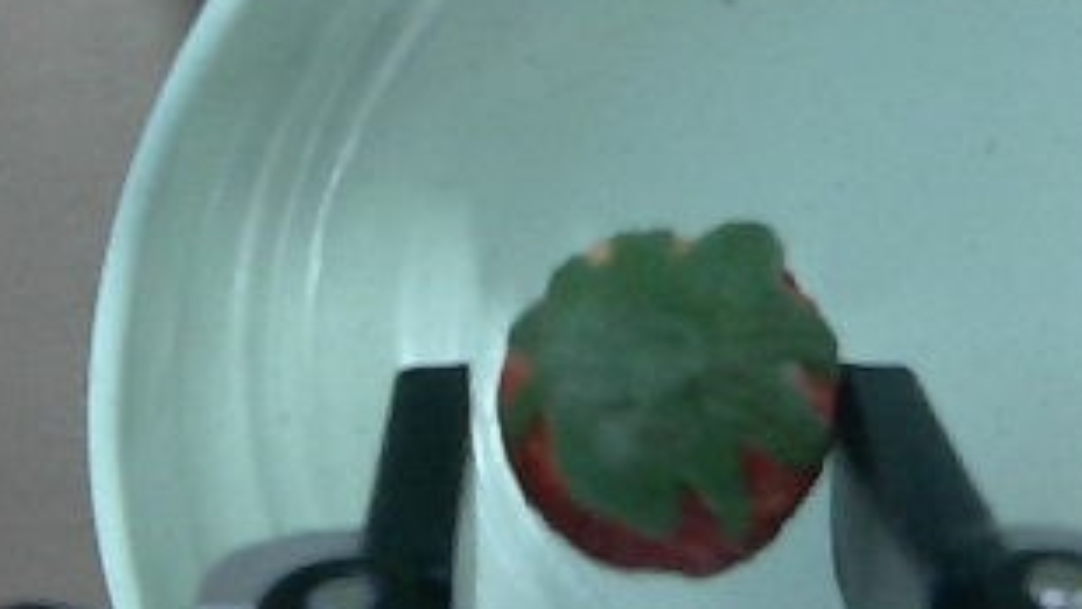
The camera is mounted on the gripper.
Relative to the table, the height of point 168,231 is 2.2 cm.
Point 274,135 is 1.8 cm above the table.
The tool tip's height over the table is 3.7 cm.
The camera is 17.6 cm above the table.
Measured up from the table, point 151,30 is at 0.0 cm.
